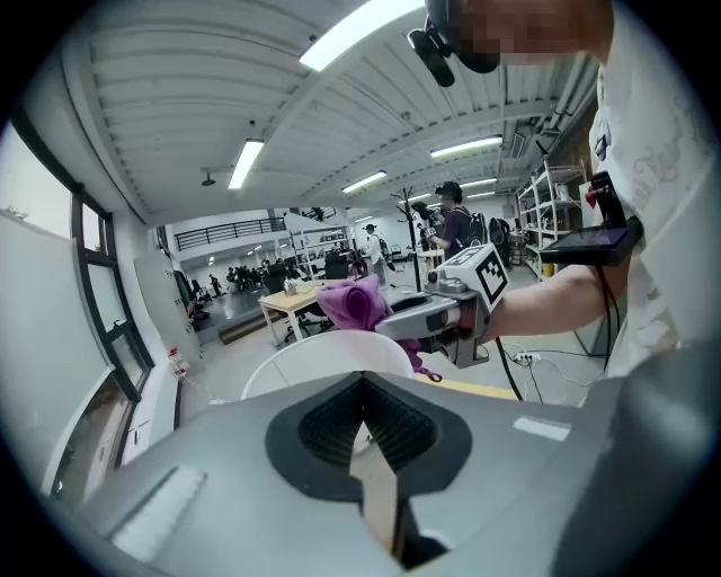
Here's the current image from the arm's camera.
Is the shade located at x=327, y=355 less than 0.13 m out from the lens?
nope

Point x=301, y=157 is how far from the camera? In m, please. Tell me briefly.
It's 2.39 m away.

I'm trying to tell which is farther from the camera, point x=230, y=373 or the cloth located at x=352, y=302. Tell me briefly.
Looks like point x=230, y=373.

Between the cloth located at x=352, y=302 and the shade located at x=327, y=355, what's the distance? In m, please. Tell me briefly.
The distance is about 0.06 m.

Depth ordering question: point x=470, y=262 in front of point x=385, y=233 relative to the camera?
yep

